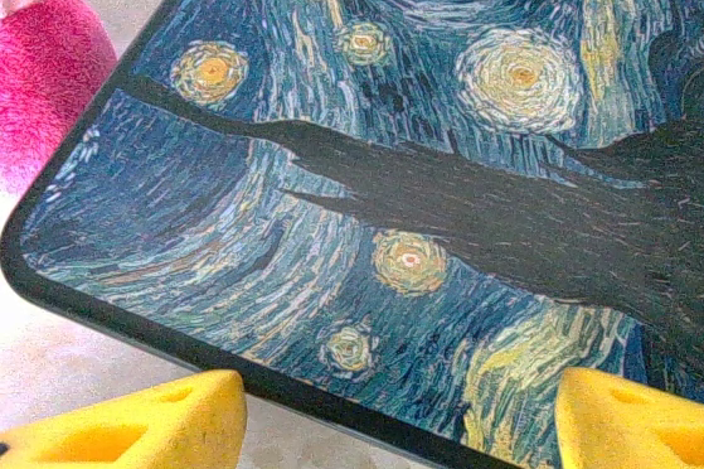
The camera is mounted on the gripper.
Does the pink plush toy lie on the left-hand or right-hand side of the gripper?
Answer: left
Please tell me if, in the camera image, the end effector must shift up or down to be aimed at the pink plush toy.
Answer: up
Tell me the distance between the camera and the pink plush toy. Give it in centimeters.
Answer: around 15.0 centimetres
